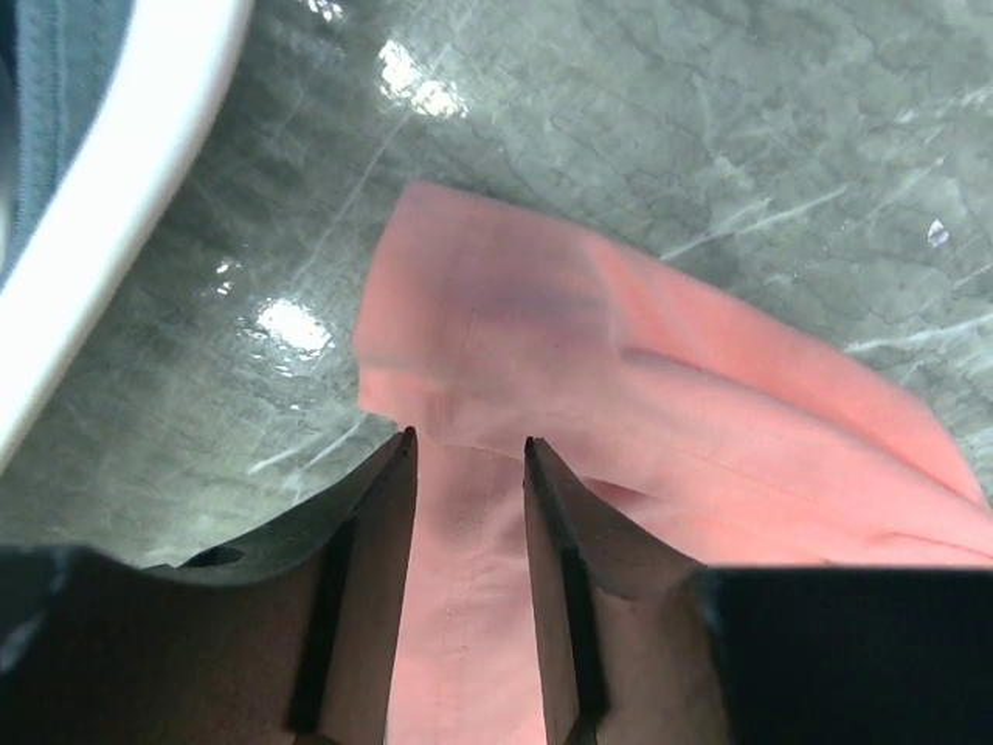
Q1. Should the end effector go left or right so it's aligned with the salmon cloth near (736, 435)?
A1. Right, as far as I can tell.

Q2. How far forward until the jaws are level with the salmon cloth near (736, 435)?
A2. Roughly 17 mm ahead of the tips.

